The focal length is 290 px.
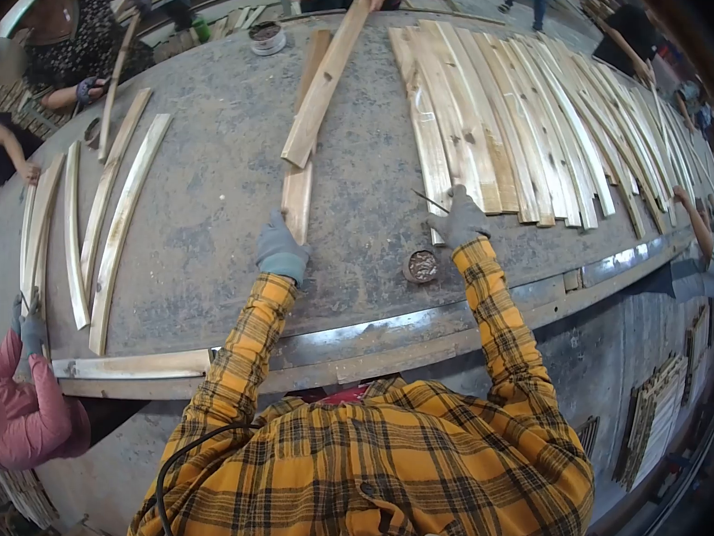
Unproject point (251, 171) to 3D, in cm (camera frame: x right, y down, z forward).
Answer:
(-21.0, -19.5, 51.9)

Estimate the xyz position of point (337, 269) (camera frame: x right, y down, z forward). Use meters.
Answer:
(-0.035, 0.002, 0.510)

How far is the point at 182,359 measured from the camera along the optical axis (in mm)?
441

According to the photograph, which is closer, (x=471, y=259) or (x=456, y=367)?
(x=471, y=259)

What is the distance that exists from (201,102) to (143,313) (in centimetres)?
51.4

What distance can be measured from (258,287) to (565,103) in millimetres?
921

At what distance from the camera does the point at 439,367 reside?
125.0 cm

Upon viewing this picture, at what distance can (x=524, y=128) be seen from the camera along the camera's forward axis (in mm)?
533

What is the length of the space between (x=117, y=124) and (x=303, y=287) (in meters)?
0.721

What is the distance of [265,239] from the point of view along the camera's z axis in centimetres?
43.3

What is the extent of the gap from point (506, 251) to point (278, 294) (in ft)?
1.461

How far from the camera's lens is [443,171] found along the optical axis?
0.506m

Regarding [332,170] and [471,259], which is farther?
[332,170]

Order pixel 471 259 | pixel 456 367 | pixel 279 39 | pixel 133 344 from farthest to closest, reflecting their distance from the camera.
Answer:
pixel 456 367 > pixel 279 39 > pixel 133 344 > pixel 471 259

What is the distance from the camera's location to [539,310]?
0.517 metres

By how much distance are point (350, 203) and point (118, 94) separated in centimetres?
83.6

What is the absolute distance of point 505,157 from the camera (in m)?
0.523

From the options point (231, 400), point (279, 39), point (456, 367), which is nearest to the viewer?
point (231, 400)

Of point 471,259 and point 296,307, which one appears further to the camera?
point 296,307

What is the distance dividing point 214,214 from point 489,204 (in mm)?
548

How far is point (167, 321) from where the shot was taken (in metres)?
0.473

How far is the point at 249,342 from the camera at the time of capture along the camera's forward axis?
35.2cm

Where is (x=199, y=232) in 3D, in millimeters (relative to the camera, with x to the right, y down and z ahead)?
(-312, -72, 500)
